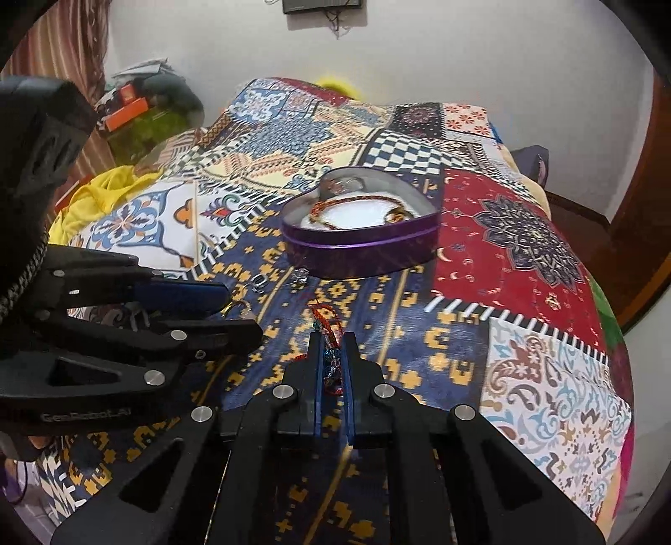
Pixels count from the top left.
Does the point at (247, 230) appear deeper in the image than the point at (374, 242)? Answer yes or no.
=> Yes
Please compute the straight-line distance between the point at (337, 198) and the purple heart-shaped tin seen at (361, 252). Roughly is fine.
=> About 68 millimetres, straight-line.
What's the camera's distance to the point at (245, 200)? Roughly is fine.
=> 237 millimetres, roughly.
How far off is the purple heart-shaped tin seen at (361, 252) from whoever took this picture? Roughly is fine.
=> Depth: 143 millimetres.
Tell which is farther away: the point at (483, 312) or the point at (271, 308).
=> It's the point at (271, 308).
How far does the camera sit from the point at (326, 218)? Roughly is fine.
=> Approximately 170 millimetres.
What's the distance to the point at (337, 198) from the camera position? Roughly is fine.
=> Maybe 192 millimetres.
